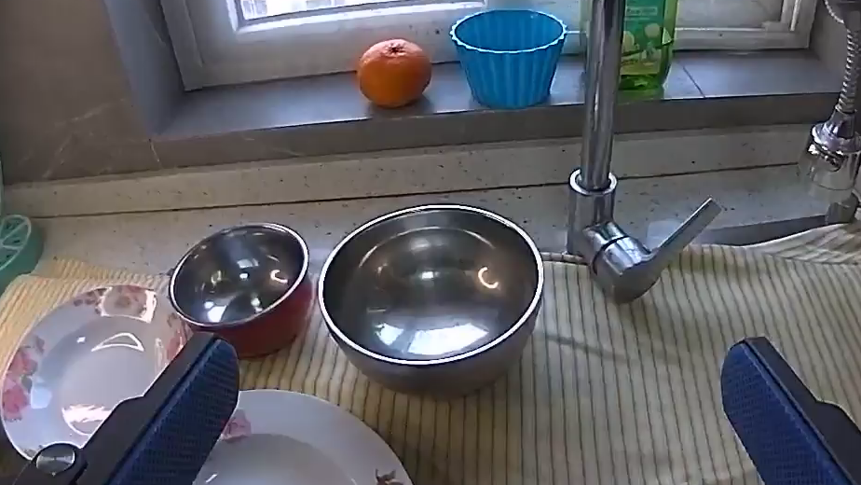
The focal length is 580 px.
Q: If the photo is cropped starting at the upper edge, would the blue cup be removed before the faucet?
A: Yes.
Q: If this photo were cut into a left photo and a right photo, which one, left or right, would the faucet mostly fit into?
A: Right.
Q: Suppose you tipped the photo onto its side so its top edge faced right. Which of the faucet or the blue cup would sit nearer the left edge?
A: The faucet.
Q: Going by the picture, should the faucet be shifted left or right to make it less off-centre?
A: Left.
